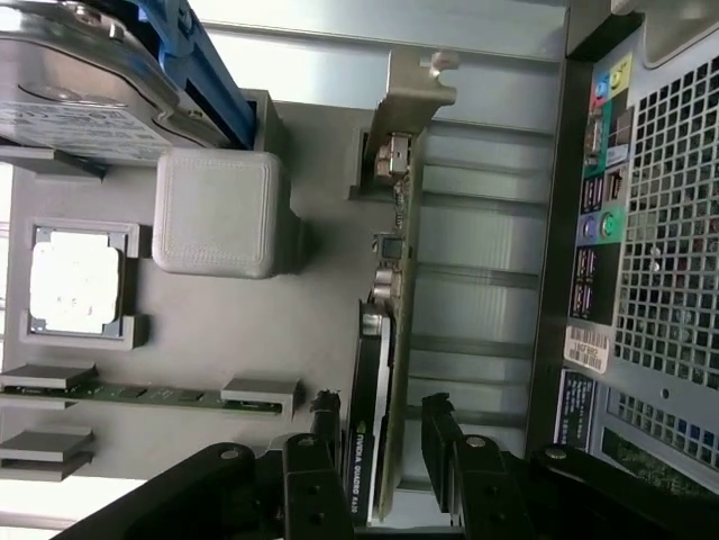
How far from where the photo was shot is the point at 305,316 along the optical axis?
24.4 centimetres

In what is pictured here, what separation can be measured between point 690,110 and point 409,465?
0.212 metres

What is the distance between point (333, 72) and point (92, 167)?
0.137 metres

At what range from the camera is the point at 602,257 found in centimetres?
20.5

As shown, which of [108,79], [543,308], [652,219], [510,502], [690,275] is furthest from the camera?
[543,308]

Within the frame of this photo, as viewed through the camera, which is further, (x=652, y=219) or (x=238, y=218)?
(x=652, y=219)

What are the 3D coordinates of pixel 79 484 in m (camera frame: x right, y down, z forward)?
(-0.158, 0.118, 0.248)

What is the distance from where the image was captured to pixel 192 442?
0.243 meters

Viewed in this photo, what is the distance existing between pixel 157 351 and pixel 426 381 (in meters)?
0.150

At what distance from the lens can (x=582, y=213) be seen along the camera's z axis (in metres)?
0.226

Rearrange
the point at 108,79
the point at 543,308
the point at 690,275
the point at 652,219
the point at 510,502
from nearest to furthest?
the point at 510,502 < the point at 108,79 < the point at 690,275 < the point at 652,219 < the point at 543,308

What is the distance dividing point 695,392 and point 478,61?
192 millimetres

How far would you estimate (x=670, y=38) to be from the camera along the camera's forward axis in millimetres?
179

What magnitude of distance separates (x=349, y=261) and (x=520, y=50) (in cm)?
15.2

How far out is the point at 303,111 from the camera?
0.240m

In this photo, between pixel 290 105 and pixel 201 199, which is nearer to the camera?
pixel 201 199

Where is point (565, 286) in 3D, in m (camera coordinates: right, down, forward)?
(0.109, 0.006, 0.231)

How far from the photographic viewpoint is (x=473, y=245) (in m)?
0.248

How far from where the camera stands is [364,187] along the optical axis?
0.737ft

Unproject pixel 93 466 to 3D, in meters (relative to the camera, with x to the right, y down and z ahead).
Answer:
(-0.147, 0.106, 0.243)

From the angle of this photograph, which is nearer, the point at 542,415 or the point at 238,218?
the point at 238,218

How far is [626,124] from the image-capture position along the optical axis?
19.6 cm

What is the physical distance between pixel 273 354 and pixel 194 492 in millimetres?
158
